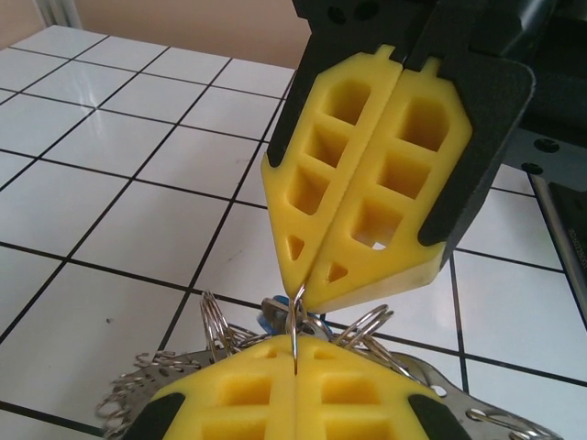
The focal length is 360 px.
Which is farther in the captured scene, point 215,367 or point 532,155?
point 532,155

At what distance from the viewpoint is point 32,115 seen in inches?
15.75

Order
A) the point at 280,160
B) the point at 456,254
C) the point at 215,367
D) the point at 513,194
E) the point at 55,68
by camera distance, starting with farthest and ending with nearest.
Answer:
the point at 55,68 → the point at 513,194 → the point at 456,254 → the point at 280,160 → the point at 215,367

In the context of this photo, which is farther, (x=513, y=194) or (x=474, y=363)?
(x=513, y=194)

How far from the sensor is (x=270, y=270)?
11.32 inches

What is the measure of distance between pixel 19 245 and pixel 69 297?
71 millimetres

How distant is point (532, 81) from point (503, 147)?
13mm

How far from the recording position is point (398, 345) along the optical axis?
9.98 inches

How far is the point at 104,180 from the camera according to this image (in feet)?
1.118

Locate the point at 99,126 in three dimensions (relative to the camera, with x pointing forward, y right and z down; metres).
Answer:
(0.398, -0.213, -0.105)

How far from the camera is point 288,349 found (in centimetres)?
8.2

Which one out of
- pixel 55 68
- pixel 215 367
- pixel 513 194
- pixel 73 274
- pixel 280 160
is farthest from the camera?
pixel 55 68

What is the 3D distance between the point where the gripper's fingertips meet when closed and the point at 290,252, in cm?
2.6

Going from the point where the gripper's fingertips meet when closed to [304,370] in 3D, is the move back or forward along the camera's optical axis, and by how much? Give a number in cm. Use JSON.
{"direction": "back", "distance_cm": 2.1}

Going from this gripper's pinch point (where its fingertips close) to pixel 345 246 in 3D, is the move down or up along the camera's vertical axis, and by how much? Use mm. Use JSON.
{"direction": "up", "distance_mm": 28}

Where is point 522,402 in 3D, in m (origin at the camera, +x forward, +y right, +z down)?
(0.233, 0.150, 0.118)

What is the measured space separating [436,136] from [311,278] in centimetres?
4.5

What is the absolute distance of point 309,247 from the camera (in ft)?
0.297

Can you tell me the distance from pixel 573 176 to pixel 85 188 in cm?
35.4

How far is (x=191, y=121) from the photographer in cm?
42.0

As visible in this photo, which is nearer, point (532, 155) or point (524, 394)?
point (532, 155)

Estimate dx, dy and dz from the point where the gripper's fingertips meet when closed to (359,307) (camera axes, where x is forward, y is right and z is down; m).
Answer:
(0.179, 0.050, 0.030)

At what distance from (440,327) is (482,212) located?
0.149 meters

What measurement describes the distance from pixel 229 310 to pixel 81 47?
1.622 ft

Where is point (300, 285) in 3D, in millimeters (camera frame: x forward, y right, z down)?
(92, 2, 16)

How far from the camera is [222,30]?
22.62 inches

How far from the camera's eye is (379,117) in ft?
0.271
